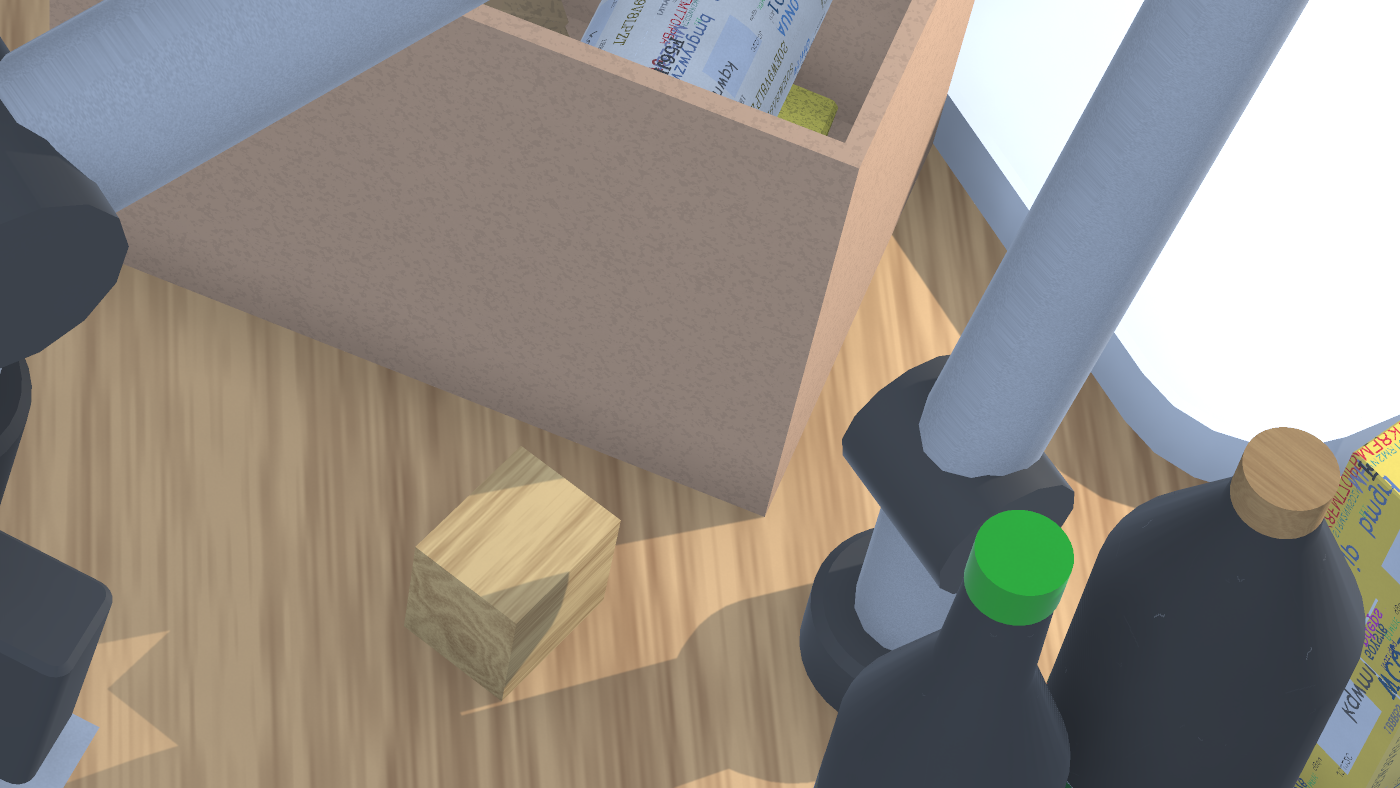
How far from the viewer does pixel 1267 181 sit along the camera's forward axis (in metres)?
1.703

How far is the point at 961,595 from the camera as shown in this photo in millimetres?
1243

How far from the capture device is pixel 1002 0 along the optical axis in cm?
173.9

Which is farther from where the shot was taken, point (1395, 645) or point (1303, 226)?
point (1303, 226)

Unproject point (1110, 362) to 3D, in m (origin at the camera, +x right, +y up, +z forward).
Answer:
(0.161, 0.012, 1.623)

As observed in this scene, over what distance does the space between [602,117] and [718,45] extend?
97mm

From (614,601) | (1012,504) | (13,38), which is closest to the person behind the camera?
(1012,504)

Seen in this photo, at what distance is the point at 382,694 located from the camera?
1515 mm

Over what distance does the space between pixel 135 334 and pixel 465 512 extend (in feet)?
0.568

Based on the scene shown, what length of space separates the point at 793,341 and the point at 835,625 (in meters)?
0.108

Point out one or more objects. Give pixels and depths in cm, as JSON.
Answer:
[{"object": "bottle", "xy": [1214, 630], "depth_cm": 126.8}]

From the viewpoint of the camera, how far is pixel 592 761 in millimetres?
1511

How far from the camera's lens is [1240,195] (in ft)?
5.568

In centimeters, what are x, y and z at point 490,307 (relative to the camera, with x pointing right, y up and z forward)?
(-7.8, 3.2, 154.1)

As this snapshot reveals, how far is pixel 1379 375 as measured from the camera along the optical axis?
1655mm

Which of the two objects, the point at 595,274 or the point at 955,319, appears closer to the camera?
the point at 595,274

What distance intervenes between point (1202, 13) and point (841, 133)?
1.435ft

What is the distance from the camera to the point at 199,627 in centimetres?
152.1
